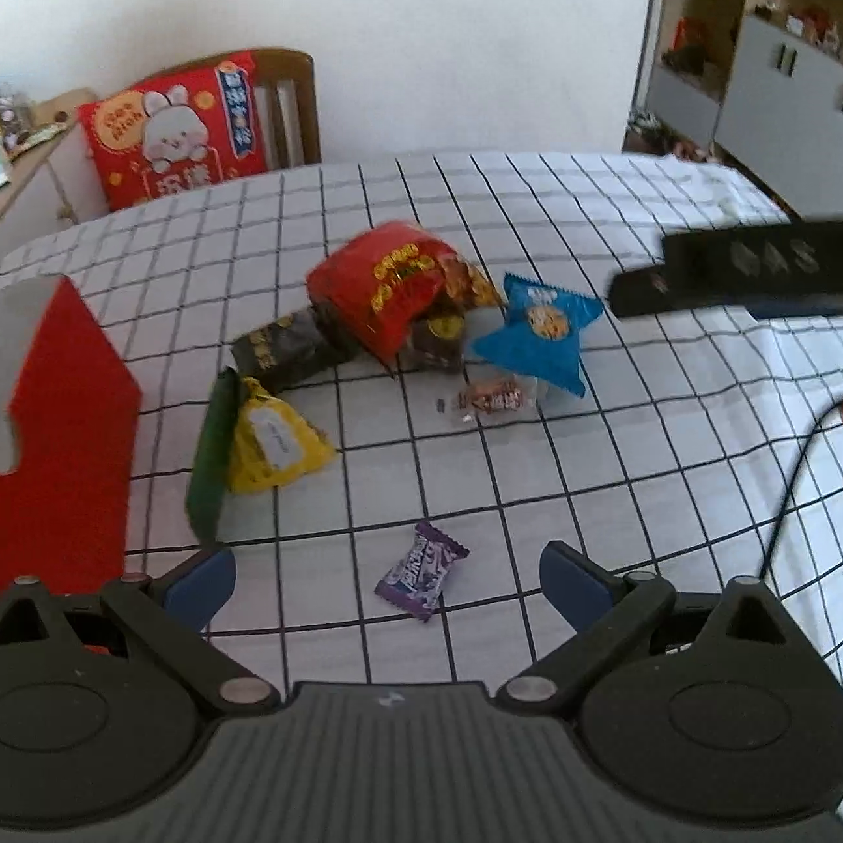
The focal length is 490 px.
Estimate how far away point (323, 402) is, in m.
0.28
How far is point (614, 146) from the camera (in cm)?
106.6
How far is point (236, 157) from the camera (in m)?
0.81
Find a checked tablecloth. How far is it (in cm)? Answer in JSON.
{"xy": [623, 453], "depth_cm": 25.4}
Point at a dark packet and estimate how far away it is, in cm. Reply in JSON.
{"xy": [281, 348], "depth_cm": 27.0}
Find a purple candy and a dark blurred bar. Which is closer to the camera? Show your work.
Purple candy: at (422, 571), depth: about 21.8 cm
Dark blurred bar: at (785, 267), depth: about 8.6 cm
Depths: 8.6 < 21.8
Closer: dark blurred bar
